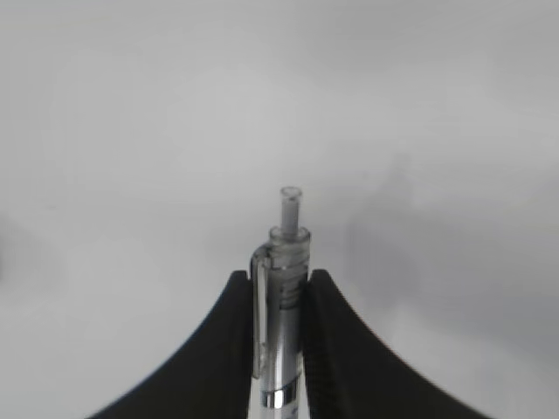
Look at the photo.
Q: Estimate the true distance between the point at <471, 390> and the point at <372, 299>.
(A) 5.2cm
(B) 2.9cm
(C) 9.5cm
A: A
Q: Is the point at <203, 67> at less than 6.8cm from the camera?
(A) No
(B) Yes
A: A
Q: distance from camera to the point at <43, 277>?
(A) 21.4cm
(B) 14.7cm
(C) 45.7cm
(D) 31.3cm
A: A
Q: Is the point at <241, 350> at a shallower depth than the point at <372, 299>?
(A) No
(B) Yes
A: B
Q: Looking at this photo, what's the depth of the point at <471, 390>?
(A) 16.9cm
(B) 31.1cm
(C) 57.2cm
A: A
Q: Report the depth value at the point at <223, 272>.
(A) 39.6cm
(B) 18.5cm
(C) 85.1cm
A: B
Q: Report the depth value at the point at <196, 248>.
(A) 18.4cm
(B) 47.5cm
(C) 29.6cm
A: A
